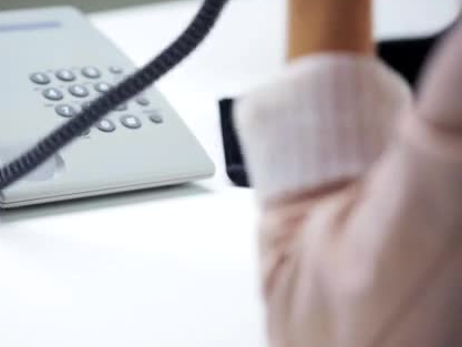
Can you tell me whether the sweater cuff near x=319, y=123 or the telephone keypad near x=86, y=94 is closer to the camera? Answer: The sweater cuff.
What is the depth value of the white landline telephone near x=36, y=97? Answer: 996 millimetres.
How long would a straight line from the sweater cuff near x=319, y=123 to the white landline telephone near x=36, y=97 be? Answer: 369 millimetres.
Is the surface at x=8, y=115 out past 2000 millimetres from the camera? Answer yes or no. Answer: No.
